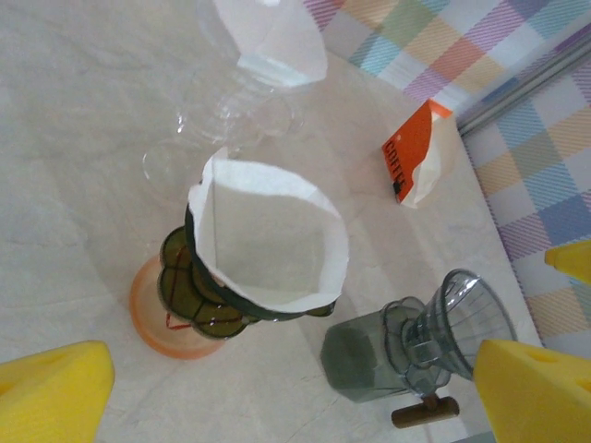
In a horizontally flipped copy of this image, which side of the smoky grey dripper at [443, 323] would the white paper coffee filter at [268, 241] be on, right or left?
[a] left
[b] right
b
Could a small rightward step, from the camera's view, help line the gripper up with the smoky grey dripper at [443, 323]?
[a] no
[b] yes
b
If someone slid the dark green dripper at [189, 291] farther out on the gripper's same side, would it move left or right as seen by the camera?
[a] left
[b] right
a
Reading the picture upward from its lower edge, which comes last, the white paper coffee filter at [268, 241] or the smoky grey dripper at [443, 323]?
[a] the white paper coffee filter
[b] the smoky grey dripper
a
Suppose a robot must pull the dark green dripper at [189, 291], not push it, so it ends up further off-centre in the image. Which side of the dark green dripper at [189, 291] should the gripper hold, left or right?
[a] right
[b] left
b
